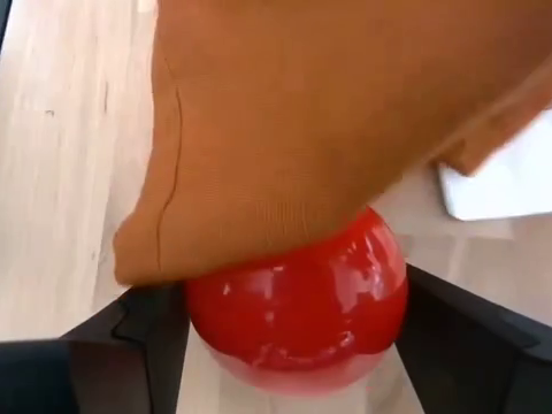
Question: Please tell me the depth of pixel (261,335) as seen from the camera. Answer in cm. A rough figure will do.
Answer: 7 cm.

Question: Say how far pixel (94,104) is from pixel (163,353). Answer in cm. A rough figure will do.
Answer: 11 cm.

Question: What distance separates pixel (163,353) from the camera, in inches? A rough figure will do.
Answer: 3 in.

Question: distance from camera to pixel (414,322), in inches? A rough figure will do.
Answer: 4 in.

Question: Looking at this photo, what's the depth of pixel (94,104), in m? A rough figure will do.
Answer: 0.14 m.

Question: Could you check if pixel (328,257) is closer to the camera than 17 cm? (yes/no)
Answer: Yes.

